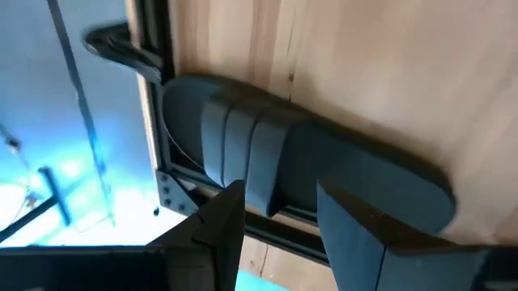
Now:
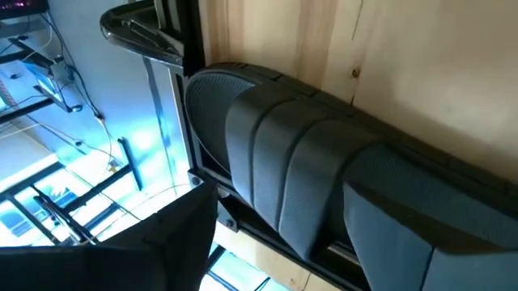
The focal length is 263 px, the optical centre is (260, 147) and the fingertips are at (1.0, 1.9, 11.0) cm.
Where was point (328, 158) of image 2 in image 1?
[278, 131]
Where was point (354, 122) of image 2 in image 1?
[292, 109]
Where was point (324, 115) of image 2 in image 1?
[273, 104]
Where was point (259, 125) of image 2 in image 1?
[228, 115]
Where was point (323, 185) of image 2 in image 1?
[275, 152]
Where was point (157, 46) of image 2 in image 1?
[137, 60]
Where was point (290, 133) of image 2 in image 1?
[251, 119]
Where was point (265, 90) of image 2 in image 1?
[230, 90]
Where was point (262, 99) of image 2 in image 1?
[229, 95]
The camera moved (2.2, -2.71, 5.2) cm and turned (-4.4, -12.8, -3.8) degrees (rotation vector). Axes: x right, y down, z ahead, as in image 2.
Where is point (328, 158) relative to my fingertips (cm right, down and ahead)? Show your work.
Match in image 1: (278, 131)
Lens distortion: small
With the camera's turn undone = (278, 131) rotated by (4.4, 12.8, 3.8) degrees = (341, 113)
Shift in y = 113 - 158 = -45 px
Pixels from centre = 113 - 147 = -34 px
Depth = (focal length * move down - pixels from centre * move ahead) / shift = (263 * (-2.71) - (-34) * 5.2) / (-45) = (-712.73 - (-176.8)) / (-45) = -535.93 / (-45) = 11.9 cm
Right of the camera = (x - centre x) * depth / focal length = (328 - 260) * 11.9 / 263 = 3.1 cm
Down from the camera = (y - centre y) * depth / focal length = (158 - 147) * 11.9 / 263 = 0.5 cm
Offset = (right, down, depth) - fingertips = (3.1, 0.5, 11.9) - (1.0, 1.9, 11.0) = (2.1, -1.4, 0.9) cm
Between the fingers? maybe
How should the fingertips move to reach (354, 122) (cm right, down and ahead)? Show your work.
Match in image 1: (292, 109)
Lens distortion: small
With the camera's turn undone = (292, 109) rotated by (4.4, 12.8, 3.8) degrees = (359, 90)
Shift in y = 90 - 122 = -32 px
Pixels from centre = 90 - 147 = -57 px
Depth = (focal length * move down - pixels from centre * move ahead) / shift = (263 * (-2.71) - (-57) * 5.2) / (-32) = (-712.73 - (-296.4)) / (-32) = -416.33 / (-32) = 13.0 cm
Right of the camera = (x - centre x) * depth / focal length = (354 - 260) * 13.0 / 263 = 4.6 cm
Down from the camera = (y - centre y) * depth / focal length = (122 - 147) * 13.0 / 263 = -1.2 cm
Offset = (right, down, depth) - fingertips = (4.6, -1.2, 13.0) - (1.0, 1.9, 11.0) = (3.6, -3.1, 2.0) cm
Between the fingers? no
